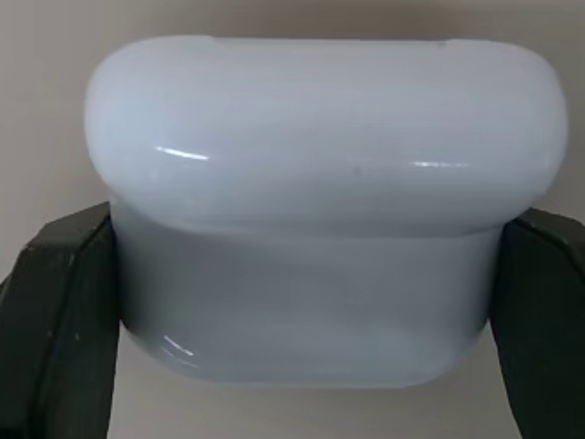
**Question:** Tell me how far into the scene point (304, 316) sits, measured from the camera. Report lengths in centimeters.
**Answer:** About 9 cm

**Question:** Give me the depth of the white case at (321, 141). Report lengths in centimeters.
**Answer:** About 7 cm

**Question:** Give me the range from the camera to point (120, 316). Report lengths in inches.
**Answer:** About 4 in

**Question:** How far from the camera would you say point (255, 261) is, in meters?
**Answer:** About 0.09 m

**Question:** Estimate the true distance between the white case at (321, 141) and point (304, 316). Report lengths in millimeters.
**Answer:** About 25 mm

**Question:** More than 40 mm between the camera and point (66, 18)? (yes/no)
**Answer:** Yes

